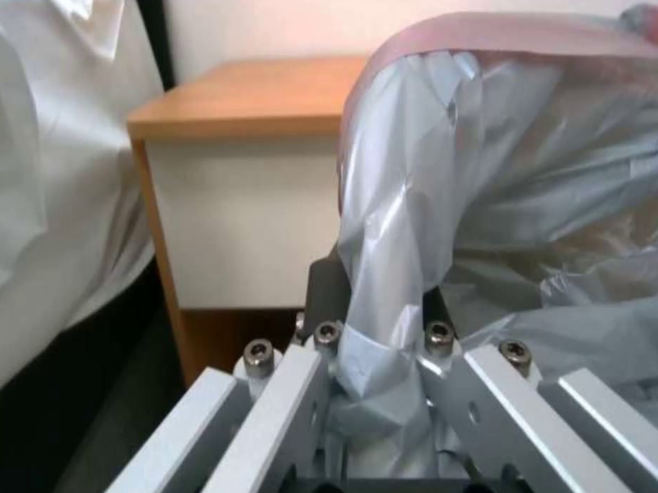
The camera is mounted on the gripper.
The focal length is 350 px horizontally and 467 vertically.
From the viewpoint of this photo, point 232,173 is 33 cm away.
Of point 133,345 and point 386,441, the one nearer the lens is point 386,441.
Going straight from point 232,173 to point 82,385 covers 25 cm.
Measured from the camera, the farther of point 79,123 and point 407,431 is point 79,123.
